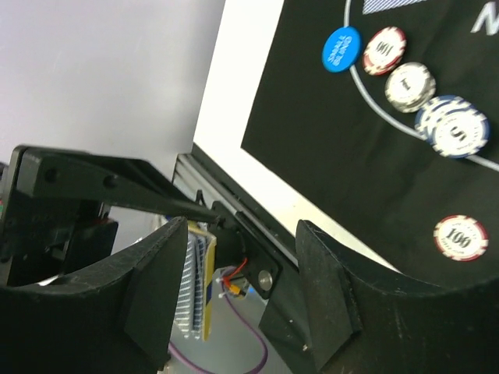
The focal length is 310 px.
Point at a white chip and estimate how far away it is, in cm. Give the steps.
Location: (460, 237)
Endpoints: (460, 215), (460, 260)
Size in pixels = 260 - 215 = 45 px
Physical size ≈ 3.9 cm
Depth = focal length × physical size / size in pixels = 310 × 3.9 / 45 = 26.9 cm
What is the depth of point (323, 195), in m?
0.389
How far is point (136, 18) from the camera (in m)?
0.536
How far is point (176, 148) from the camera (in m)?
0.705
